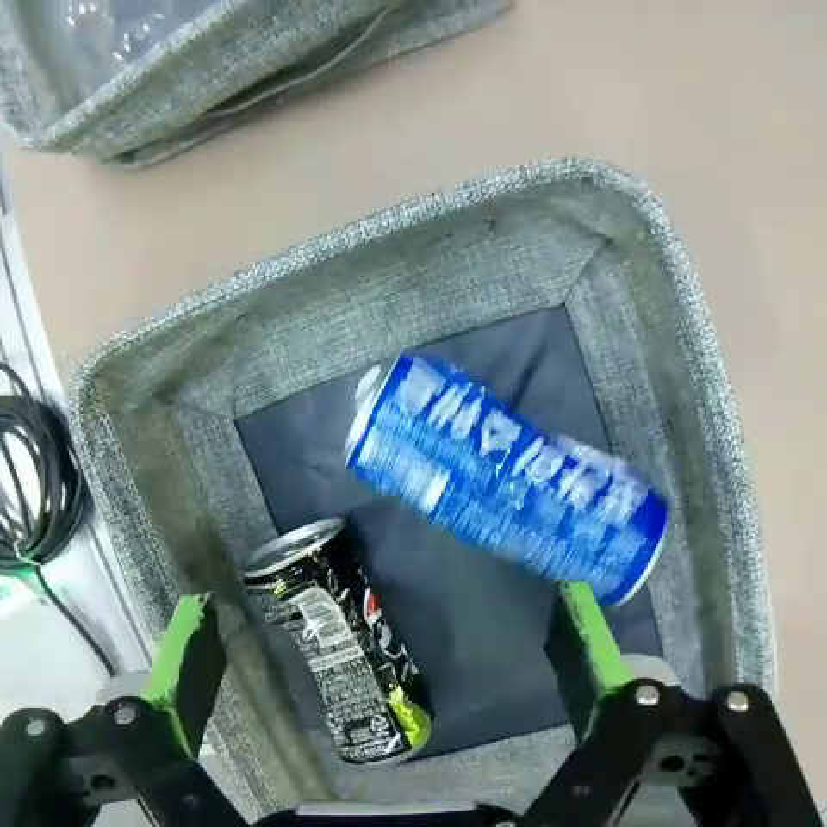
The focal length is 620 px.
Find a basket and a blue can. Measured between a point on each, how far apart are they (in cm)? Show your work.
Basket: at (336, 293), depth ≈ 26.0 cm
Blue can: at (507, 479), depth ≈ 22.1 cm
Difference across the image ≈ 9.9 cm
Depth difference = 26.0 - 22.1 = 3.9 cm
Total distance = √(difference across the image² + depth difference²) = √(9.9² + 3.9²) = 10.6 cm
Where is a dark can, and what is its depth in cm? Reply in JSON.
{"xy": [336, 640], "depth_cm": 25.2}
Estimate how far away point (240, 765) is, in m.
0.233
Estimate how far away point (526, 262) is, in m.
0.246
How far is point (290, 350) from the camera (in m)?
0.272
